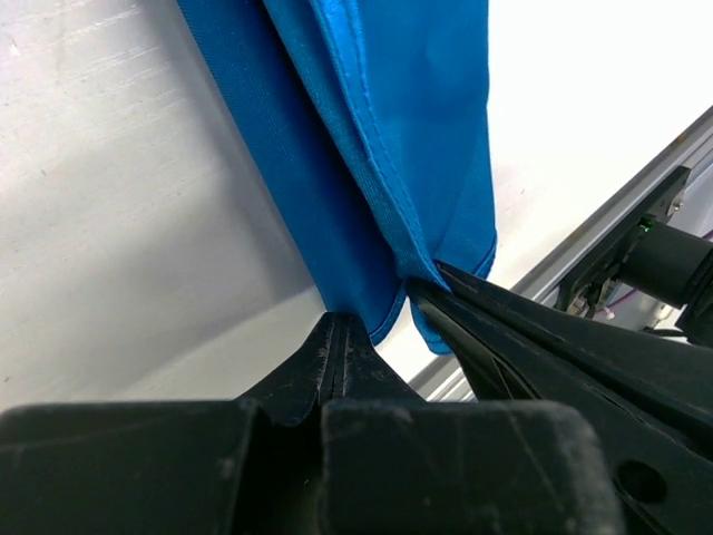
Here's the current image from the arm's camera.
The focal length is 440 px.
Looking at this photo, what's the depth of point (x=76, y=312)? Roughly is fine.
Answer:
It's about 0.11m away.
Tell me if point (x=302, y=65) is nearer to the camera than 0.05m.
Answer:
no
